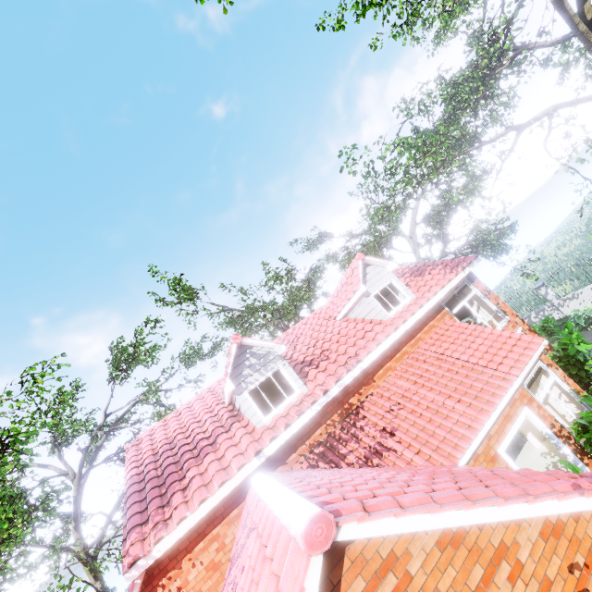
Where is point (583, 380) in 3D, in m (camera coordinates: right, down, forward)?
(10.09, 2.97, 10.40)

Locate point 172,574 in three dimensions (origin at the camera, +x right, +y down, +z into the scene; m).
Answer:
(-2.87, 6.48, 6.88)

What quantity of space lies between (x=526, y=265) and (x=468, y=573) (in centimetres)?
4739

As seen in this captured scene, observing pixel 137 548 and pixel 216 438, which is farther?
pixel 216 438

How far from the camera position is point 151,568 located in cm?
686

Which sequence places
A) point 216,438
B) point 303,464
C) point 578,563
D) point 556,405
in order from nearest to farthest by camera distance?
1. point 578,563
2. point 303,464
3. point 216,438
4. point 556,405

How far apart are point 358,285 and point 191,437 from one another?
807 cm

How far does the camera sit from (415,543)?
9.85 feet

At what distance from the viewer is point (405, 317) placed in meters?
10.9

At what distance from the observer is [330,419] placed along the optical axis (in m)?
9.20

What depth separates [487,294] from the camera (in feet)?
42.4

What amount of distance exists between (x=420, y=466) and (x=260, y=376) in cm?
494

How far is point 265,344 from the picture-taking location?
31.4ft

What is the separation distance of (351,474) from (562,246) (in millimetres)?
38698

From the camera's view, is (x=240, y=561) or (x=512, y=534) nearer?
(x=512, y=534)

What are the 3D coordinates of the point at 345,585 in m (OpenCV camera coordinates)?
(0.46, 2.68, 2.74)

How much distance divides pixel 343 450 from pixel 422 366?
3942 mm

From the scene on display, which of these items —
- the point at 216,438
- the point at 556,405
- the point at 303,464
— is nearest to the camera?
the point at 303,464

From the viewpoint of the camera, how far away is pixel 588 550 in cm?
330

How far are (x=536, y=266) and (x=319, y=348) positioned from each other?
33177 millimetres

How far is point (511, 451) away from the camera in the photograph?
1095cm

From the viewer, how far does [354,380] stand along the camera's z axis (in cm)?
993

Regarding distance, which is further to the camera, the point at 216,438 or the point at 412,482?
the point at 216,438
